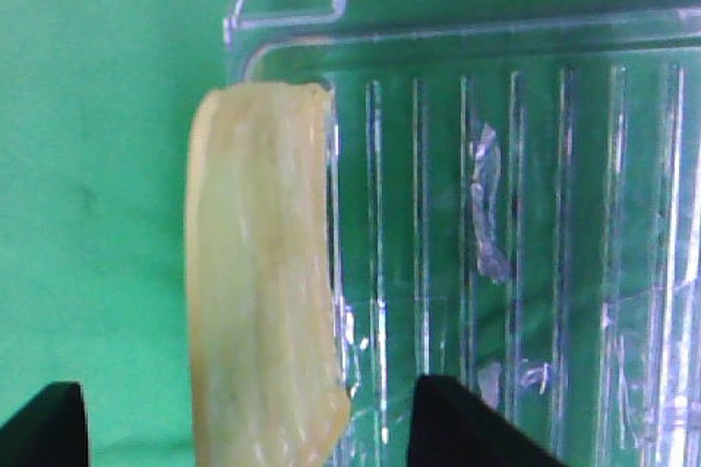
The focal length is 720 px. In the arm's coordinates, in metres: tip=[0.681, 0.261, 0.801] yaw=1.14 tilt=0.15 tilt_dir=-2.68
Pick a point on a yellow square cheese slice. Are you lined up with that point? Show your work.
Yellow square cheese slice: at (262, 289)
Going straight down, the gripper lands at: (246, 415)
Offset right in the picture ≈ 0.001 m
Offset up in the picture ≈ 0.018 m
Picture right, in the arm's axes = (cos(yaw), sin(yaw)) = (cos(1.14), sin(1.14)) = (0.418, 0.909)
Picture up, in the arm's axes = (-sin(yaw), cos(yaw)) = (-0.909, 0.418)
Move = offset right · picture right + offset up · picture up = 0.001 · (0.418, 0.909) + 0.018 · (-0.909, 0.418) = (-0.016, 0.008) m
New position = tip + move = (0.681, 0.261) + (-0.016, 0.008) = (0.665, 0.269) m
Length of the move = √((-0.016)² + 0.008²) = 0.018 m
Lined up (within 0.02 m)? 0.018 < 0.02, so yes
